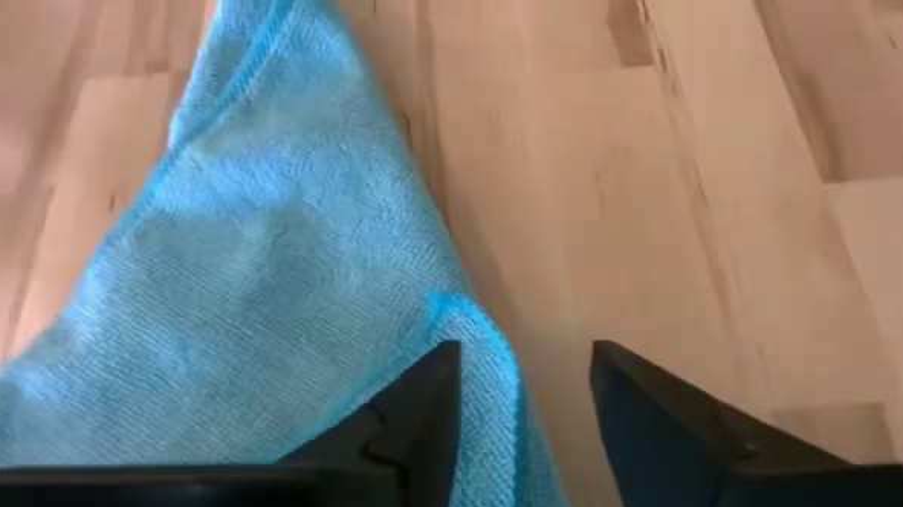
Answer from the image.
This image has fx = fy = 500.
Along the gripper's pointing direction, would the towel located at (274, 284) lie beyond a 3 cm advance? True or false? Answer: True.
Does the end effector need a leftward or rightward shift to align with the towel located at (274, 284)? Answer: Left.
